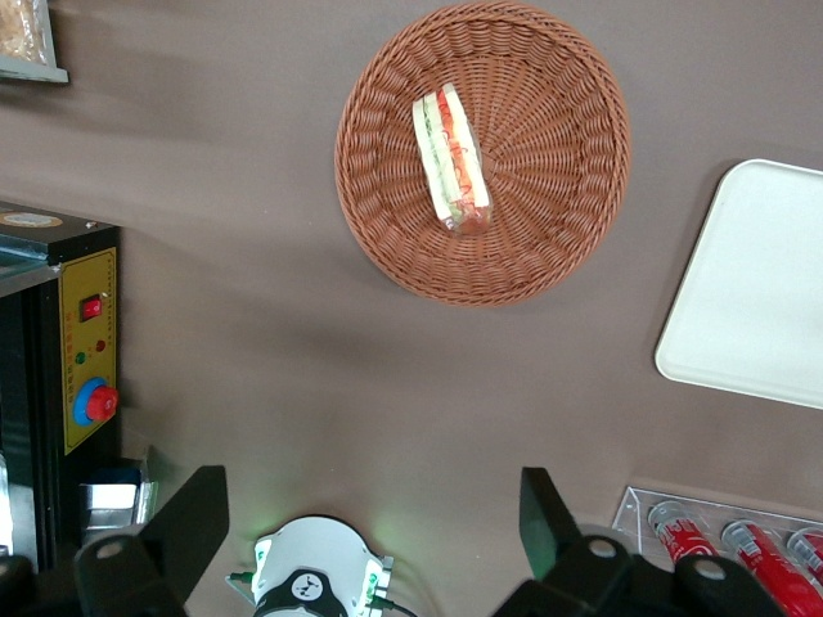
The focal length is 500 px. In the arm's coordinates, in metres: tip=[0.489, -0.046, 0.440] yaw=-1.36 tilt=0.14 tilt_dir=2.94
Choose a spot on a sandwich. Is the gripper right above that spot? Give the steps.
Sandwich: at (450, 153)
Where the gripper would land: (423, 252)
Offset right in the image ≈ 0.029 m
Offset up in the image ≈ 0.105 m
Image right, in the arm's axes = (cos(yaw), sin(yaw)) = (cos(-1.36), sin(-1.36)) = (0.209, -0.978)
Image up, in the arm's axes = (-sin(yaw), cos(yaw)) = (0.978, 0.209)
Move = offset right × image right + offset up × image up = 0.029 × (0.209, -0.978) + 0.105 × (0.978, 0.209) = (0.109, -0.006) m
New position = tip + move = (0.489, -0.046) + (0.109, -0.006) = (0.598, -0.052) m
Distance to move = √(0.109² + (-0.006)²) = 0.109 m
Lined up (within 0.02 m)? 0.109 ≥ 0.02, so no
